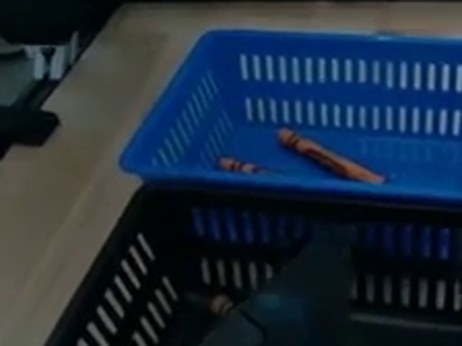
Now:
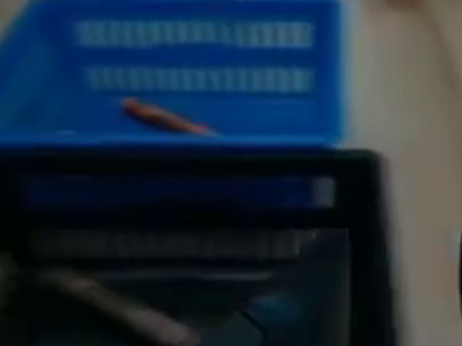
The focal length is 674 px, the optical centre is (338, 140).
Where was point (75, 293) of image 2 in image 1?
hidden
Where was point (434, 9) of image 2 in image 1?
out of view
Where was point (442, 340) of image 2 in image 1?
out of view
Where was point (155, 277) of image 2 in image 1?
hidden
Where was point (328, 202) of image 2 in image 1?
out of view
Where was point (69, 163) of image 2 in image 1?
[241, 200]
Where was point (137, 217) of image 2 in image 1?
[298, 254]
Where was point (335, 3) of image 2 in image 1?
out of view
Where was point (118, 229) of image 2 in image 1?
[279, 264]
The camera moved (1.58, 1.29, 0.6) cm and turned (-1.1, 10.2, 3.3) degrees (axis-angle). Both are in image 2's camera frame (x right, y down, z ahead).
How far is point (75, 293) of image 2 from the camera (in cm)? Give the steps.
In image 1: hidden, so can't triangulate
Depth by eye ≈ 24.9 cm
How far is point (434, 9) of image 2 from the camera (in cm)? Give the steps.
In image 1: out of view, so can't triangulate
Depth by eye ≈ 43.6 cm
